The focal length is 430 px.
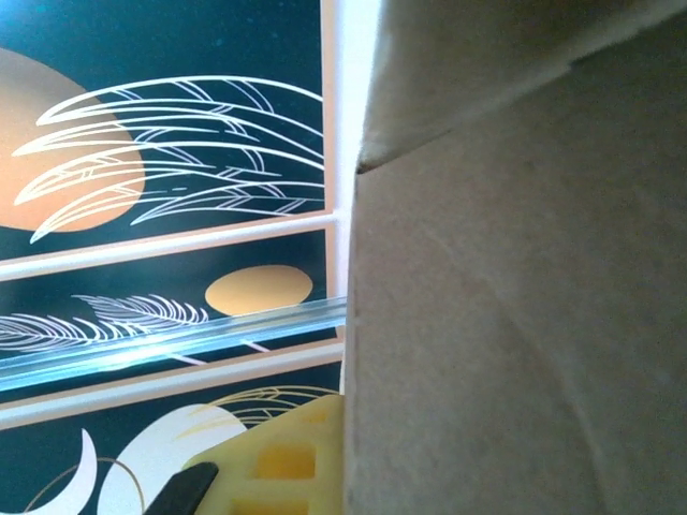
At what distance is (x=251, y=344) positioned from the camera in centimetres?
77.2

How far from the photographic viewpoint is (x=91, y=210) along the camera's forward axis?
489 mm

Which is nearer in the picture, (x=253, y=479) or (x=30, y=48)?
(x=253, y=479)

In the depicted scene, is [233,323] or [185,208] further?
[233,323]

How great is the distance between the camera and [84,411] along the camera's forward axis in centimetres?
70.6

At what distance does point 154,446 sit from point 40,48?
58.6 cm

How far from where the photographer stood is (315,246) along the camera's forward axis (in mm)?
643

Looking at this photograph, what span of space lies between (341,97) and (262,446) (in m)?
0.413

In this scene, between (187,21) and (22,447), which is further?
(22,447)

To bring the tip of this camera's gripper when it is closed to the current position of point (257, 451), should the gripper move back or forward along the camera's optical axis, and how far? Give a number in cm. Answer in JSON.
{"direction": "back", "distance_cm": 2.5}

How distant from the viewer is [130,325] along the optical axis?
2.346ft

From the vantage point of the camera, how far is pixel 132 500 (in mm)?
640

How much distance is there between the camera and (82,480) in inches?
25.73

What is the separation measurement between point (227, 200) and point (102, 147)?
5.75 inches

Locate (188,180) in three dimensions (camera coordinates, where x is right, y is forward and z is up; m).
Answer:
(-0.177, 0.483, 0.093)

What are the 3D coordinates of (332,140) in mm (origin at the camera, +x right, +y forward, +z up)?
(-12, 476, 137)

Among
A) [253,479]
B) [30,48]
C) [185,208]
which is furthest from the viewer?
[185,208]

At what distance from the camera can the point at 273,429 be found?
75 millimetres

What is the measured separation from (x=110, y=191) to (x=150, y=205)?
4.6cm

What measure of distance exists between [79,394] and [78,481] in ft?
0.453

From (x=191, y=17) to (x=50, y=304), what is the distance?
1.603ft

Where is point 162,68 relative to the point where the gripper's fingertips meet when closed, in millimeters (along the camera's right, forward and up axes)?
(-161, 277, 205)

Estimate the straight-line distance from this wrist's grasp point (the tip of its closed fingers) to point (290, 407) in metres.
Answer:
0.668

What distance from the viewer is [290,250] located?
638 mm

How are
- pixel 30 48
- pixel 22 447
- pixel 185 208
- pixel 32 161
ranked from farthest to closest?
pixel 22 447 > pixel 185 208 > pixel 32 161 > pixel 30 48

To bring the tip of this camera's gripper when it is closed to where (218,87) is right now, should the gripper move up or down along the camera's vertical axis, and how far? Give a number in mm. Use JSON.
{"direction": "up", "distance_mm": 198}

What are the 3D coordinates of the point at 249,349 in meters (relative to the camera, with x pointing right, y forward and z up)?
(-0.170, 0.771, -0.159)
